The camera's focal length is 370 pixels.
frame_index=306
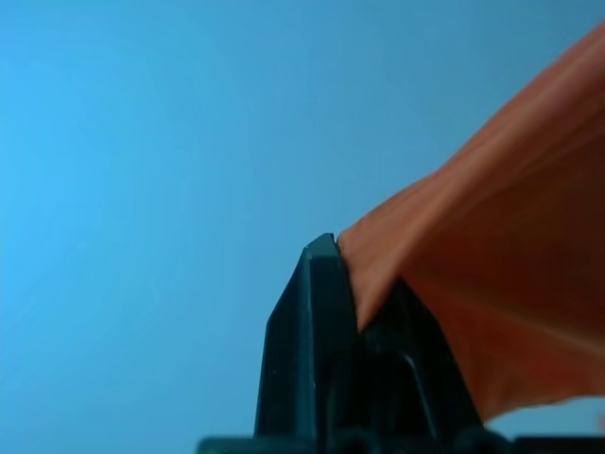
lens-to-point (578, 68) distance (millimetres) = 102
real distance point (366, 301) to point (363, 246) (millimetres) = 18
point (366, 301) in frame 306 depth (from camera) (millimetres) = 66
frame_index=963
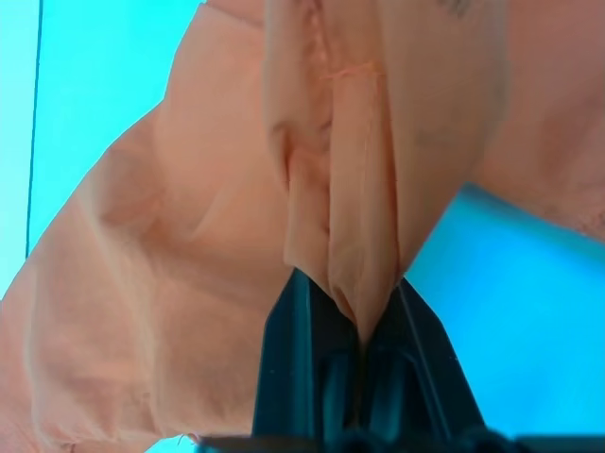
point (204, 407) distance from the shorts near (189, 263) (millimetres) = 43
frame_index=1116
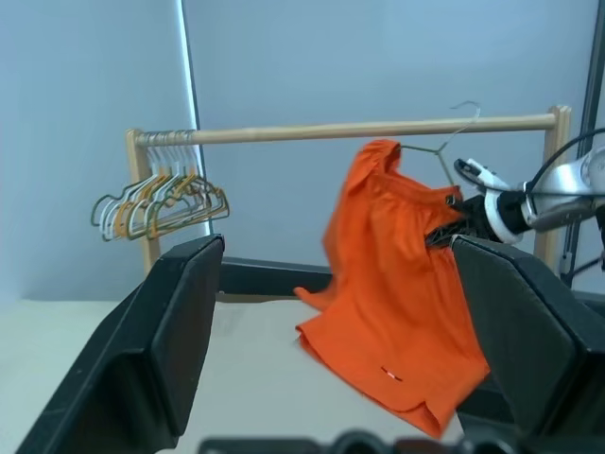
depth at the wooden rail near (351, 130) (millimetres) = 614
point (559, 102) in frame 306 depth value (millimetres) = 102
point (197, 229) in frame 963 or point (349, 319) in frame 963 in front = point (349, 319) in frame 963
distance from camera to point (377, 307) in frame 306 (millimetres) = 65
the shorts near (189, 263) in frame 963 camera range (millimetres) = 120
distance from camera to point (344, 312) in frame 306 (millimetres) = 64
